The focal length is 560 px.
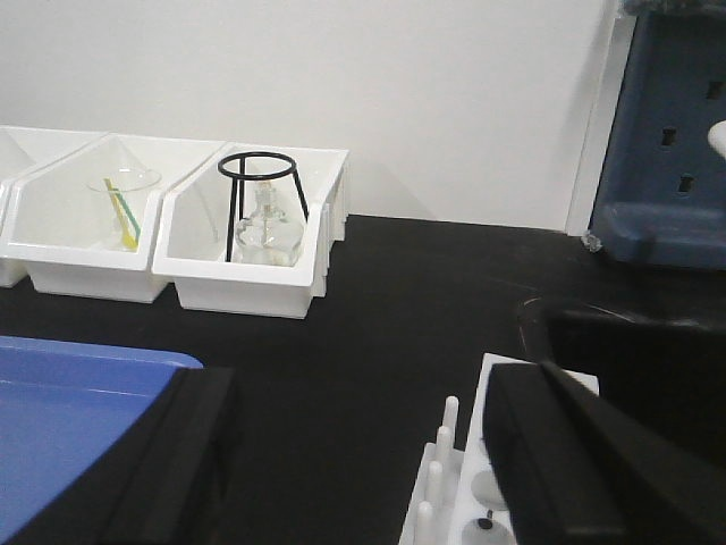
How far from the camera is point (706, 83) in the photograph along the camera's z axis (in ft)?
2.03

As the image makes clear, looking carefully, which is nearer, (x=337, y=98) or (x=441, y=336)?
(x=441, y=336)

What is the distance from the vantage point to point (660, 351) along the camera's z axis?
0.54 metres

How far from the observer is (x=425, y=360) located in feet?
1.65

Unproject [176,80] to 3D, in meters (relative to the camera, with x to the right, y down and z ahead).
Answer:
(-0.238, -0.232, 0.735)

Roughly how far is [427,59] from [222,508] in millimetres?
535

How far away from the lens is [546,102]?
68.0 centimetres

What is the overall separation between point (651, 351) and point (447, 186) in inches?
12.69

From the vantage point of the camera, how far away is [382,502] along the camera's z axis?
0.37m

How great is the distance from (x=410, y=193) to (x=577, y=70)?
0.25 m

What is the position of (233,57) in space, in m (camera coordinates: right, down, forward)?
(-0.159, -0.254, 0.711)

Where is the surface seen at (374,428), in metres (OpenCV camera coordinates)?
(0.011, 0.129, 0.429)

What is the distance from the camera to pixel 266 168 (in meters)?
0.62

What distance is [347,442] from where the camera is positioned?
0.42 m

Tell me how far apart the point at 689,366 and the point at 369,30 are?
496mm

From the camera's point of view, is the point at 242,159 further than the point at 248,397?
Yes

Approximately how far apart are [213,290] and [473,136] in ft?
1.24

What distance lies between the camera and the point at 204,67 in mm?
722

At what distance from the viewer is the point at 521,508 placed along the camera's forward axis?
8.9 centimetres

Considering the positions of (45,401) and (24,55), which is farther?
(24,55)

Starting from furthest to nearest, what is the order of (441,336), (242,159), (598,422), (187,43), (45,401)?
(187,43) → (242,159) → (441,336) → (45,401) → (598,422)

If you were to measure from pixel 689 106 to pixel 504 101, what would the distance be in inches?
7.89

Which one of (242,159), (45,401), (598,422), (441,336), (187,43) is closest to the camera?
(598,422)
